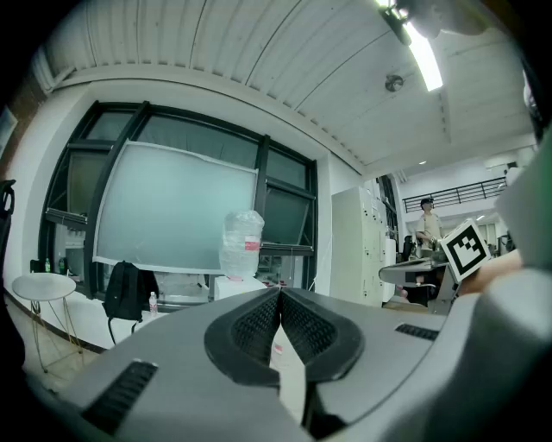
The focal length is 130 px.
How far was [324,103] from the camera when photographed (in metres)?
1.30

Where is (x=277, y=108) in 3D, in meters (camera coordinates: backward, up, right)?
(-1.375, 1.464, -0.001)

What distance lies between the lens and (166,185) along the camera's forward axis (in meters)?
1.04

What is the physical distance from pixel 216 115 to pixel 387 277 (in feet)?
6.79

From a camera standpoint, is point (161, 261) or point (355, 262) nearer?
point (161, 261)

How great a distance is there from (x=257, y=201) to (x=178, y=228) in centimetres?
87.3

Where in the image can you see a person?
(426, 226)

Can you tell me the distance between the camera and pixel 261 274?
4.895ft

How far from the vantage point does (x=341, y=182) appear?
77.26 inches

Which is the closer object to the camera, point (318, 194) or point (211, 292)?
point (211, 292)

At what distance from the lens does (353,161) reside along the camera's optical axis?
2223mm

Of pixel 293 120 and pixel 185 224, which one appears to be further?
pixel 293 120

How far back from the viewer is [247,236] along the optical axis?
806 millimetres

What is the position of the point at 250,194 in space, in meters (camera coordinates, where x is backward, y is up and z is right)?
(-1.511, 0.319, -0.318)

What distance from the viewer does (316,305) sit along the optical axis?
0.08 metres

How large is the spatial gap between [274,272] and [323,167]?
1.72 metres

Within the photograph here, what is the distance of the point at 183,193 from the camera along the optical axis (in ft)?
3.71

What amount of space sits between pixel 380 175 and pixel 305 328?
313.8cm
